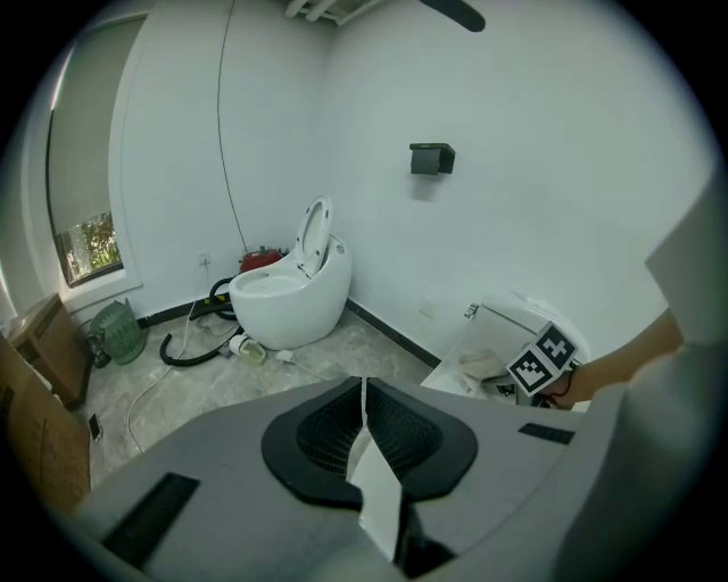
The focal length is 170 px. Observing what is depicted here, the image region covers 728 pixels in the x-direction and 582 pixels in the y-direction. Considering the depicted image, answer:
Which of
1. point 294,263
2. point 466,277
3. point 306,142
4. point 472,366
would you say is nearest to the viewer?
point 472,366

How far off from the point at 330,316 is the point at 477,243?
0.865 metres

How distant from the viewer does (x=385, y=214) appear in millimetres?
973

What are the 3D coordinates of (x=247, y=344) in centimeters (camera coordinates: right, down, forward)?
(-65.2, 30.9, 82.7)

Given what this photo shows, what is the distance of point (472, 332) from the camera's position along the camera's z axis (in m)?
0.463

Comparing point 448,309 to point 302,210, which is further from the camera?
point 302,210

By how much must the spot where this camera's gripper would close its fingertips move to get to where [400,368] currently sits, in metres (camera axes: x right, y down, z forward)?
(0.211, 0.422, 0.853)

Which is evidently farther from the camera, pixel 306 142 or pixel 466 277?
pixel 306 142

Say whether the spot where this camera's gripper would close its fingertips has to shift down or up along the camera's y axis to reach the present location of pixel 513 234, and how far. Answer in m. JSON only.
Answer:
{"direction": "up", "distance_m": 0.279}

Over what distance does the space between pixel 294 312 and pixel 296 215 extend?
105.1 centimetres

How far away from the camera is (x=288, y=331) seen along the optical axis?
0.861 meters

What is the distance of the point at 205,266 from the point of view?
1.088 metres

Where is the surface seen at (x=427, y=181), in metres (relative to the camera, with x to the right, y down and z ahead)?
(0.312, -0.541, 0.743)

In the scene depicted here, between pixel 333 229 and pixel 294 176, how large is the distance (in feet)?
2.009

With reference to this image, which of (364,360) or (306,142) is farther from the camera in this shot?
(306,142)

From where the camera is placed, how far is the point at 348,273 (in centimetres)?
98.6

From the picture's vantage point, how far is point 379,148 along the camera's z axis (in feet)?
2.806

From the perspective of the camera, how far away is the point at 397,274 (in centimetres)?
102.6

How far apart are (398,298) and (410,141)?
35.72 inches

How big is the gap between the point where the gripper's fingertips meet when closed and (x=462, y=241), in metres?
0.803

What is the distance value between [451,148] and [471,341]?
78.1cm

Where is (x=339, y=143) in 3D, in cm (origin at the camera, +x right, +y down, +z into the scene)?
(-18.5, -109.3, 104.7)

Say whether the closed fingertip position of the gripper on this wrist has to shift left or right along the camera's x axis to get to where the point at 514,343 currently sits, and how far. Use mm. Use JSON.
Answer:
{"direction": "right", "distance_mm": 405}

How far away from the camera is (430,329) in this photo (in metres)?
0.956

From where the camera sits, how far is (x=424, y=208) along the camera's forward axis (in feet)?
2.616

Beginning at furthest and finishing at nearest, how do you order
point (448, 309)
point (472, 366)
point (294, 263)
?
point (294, 263)
point (448, 309)
point (472, 366)

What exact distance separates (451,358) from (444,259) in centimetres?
49.3
